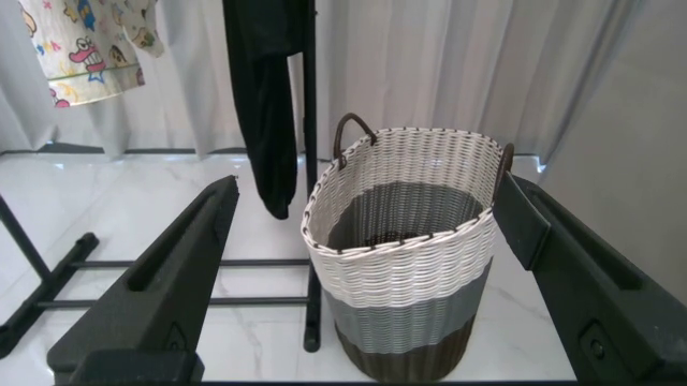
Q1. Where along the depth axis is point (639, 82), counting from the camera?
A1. Approximately 103.2 centimeters.

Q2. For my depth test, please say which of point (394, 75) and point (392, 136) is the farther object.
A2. Point (394, 75).

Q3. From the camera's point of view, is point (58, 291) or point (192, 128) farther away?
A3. Point (192, 128).

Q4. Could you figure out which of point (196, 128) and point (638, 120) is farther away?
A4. Point (196, 128).

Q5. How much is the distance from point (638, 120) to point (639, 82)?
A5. Approximately 11.9 centimeters.

